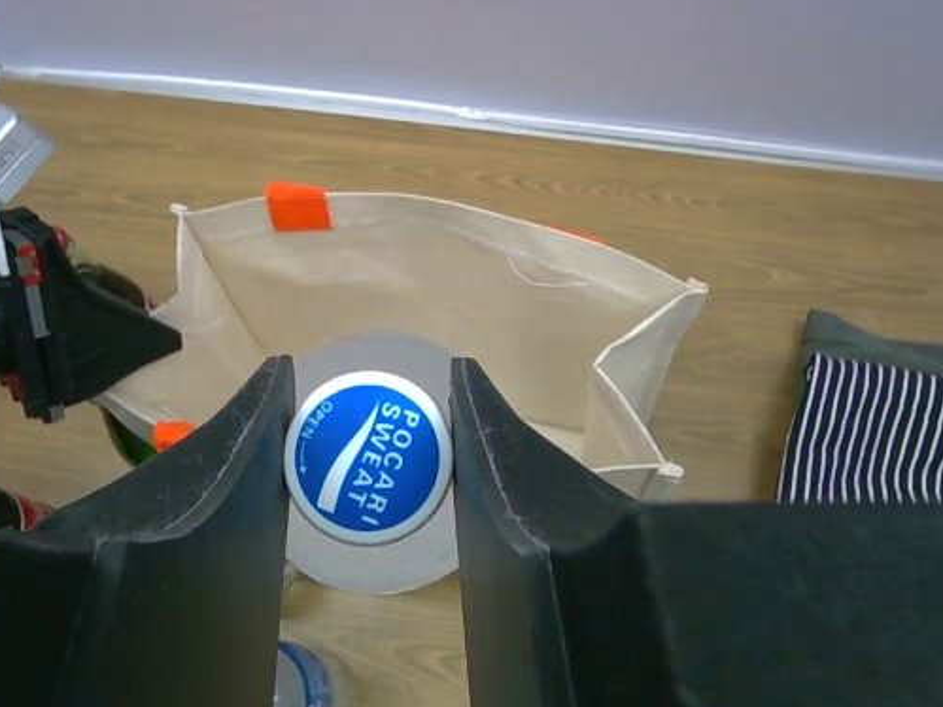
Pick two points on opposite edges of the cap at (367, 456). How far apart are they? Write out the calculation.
Physical size ≈ 2.9 cm
Edges: (367, 371), (367, 545)
Apparent size = 545 - 371 = 174 px
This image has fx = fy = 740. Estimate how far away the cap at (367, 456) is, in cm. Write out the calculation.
Depth = focal length · physical size / apparent size = 740 · 2.9 / 174 = 12.3 cm
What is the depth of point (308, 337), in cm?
60.4
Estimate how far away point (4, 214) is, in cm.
36.6
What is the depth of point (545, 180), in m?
0.769
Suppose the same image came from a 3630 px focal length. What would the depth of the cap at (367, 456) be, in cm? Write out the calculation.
Depth = focal length · physical size / apparent size = 3630 · 2.9 / 174 = 60.5 cm
